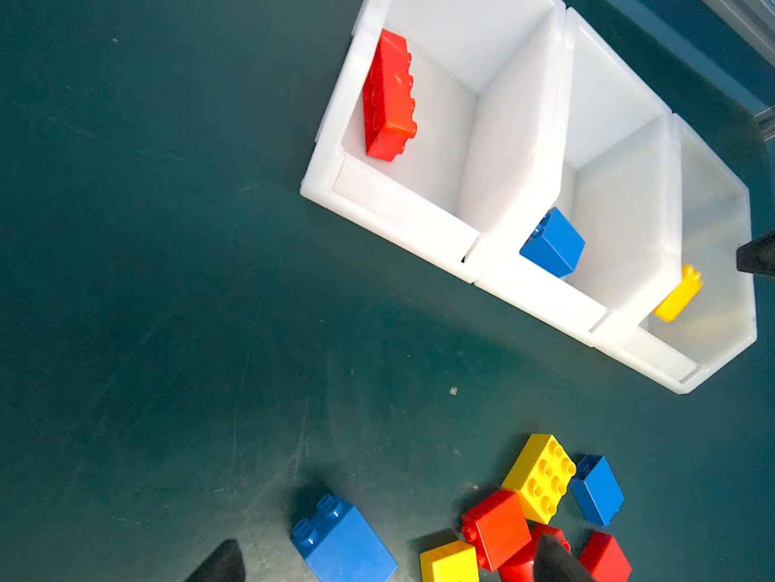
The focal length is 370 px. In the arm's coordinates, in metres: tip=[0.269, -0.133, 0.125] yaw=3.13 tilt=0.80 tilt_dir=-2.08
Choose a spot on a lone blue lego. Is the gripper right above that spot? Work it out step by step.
Lone blue lego: at (344, 553)
Spot straight below the gripper: (295, 465)
Offset right in the picture: about 0.018 m
Offset up in the picture: about -0.034 m
Picture right, in the arm's axes = (cos(yaw), sin(yaw)) = (cos(3.13), sin(3.13)) = (-1.000, 0.012)
Picture up, in the arm's axes = (-sin(yaw), cos(yaw)) = (-0.012, -1.000)
Move = offset right * picture right + offset up * picture up = 0.018 * (-1.000, 0.012) + (-0.034) * (-0.012, -1.000) = (-0.018, 0.034) m
Target = tip + move = (0.269, -0.133) + (-0.018, 0.034) = (0.251, -0.099) m
Distance to move = sqrt((-0.018)^2 + 0.034^2) = 0.038 m
Lined up (within 0.02 m)? 0.038 >= 0.02, so no
